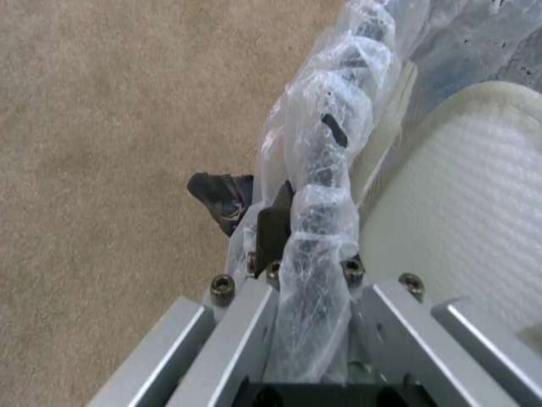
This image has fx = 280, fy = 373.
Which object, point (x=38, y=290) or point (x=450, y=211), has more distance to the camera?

point (x=38, y=290)

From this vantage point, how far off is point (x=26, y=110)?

37.2 centimeters

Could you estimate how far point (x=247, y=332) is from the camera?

7.3 centimeters

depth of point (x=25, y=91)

38.0 centimeters

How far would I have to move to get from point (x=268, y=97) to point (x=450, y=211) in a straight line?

40.9 centimeters

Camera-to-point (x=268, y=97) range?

50.6 centimeters

